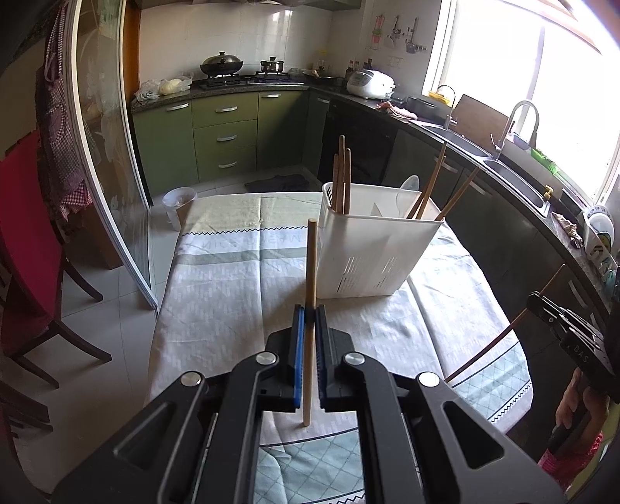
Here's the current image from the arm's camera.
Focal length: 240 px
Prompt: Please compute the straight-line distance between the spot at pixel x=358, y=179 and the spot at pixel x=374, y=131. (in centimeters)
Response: 34.9 cm

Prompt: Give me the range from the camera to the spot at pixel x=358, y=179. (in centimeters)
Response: 144.4 cm

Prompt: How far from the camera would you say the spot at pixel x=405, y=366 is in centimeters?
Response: 28.6 cm

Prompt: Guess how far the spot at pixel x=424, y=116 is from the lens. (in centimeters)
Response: 124.0 cm

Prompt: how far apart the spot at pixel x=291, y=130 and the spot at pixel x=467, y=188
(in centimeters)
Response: 140.6 cm

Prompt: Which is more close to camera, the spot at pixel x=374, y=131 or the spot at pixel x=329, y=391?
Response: the spot at pixel x=329, y=391

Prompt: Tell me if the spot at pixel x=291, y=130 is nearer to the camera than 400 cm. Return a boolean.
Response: true

